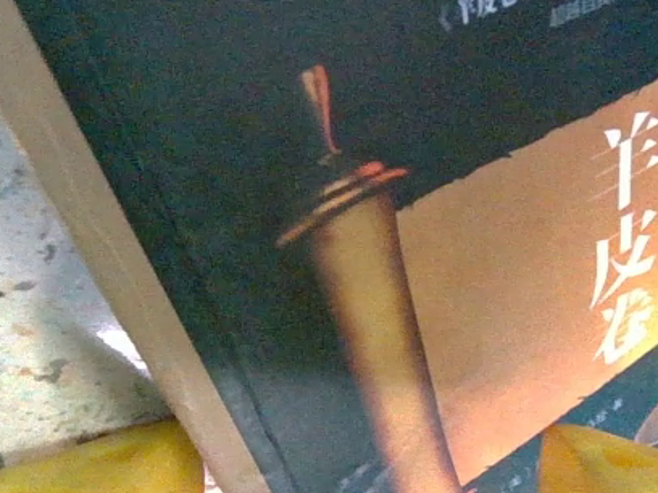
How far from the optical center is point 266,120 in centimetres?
6.1

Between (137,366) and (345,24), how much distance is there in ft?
0.169

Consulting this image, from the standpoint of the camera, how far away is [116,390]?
8.4 centimetres

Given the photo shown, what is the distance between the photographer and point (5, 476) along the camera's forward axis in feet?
0.248

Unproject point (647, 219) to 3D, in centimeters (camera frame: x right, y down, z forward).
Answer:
(5.1, -0.4, 9.8)

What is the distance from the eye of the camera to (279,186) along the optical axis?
0.211ft

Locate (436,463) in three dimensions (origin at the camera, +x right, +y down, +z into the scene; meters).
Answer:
(0.017, 0.034, 0.099)

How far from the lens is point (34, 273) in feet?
0.240

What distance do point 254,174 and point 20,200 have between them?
0.088 ft

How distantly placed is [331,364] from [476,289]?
2.3cm

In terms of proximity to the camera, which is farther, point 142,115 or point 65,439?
point 65,439

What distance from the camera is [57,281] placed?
0.245ft

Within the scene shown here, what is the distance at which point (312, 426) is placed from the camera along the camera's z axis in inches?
3.25

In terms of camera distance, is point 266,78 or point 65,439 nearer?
point 266,78

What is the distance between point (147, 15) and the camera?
0.054 m

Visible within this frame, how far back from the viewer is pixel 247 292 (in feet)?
0.225

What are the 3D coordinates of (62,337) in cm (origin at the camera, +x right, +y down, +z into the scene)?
(-3.2, 1.1, 7.8)

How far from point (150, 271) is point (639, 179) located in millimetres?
72

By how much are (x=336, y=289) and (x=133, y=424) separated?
0.036 metres
